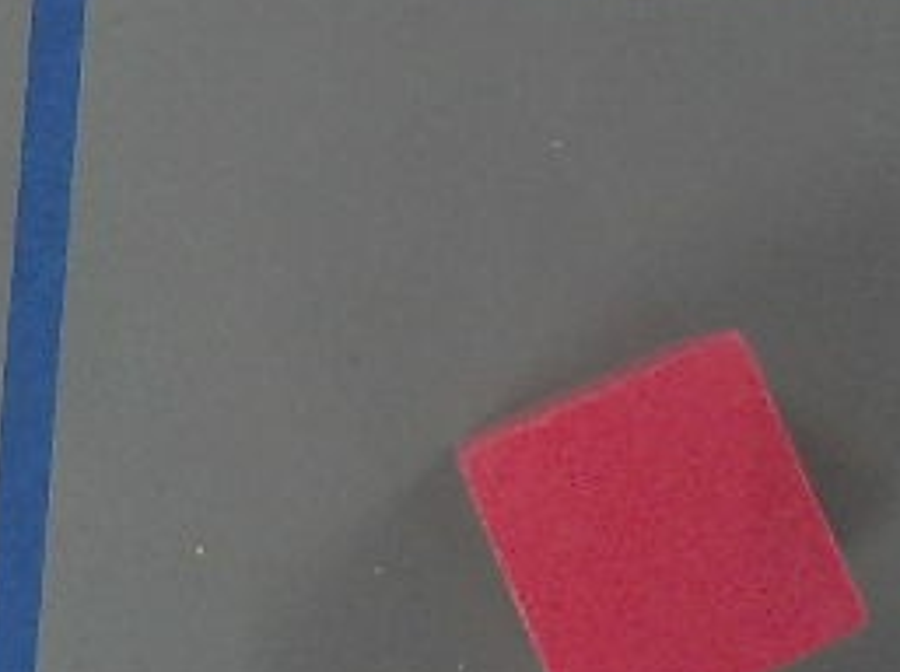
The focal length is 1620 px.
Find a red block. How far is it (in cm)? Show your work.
Location: (656, 526)
Opposite edges: (516, 602), (804, 474)
Size in the image = √((804 − 516)² + (602 − 474)²) = 315 px
True size ≈ 4.9 cm
Distance = focal length × true size ÷ size in the image = 1620 × 4.9 ÷ 315 = 25.2 cm
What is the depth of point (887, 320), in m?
0.303
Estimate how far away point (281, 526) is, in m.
0.301
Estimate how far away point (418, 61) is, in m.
0.307
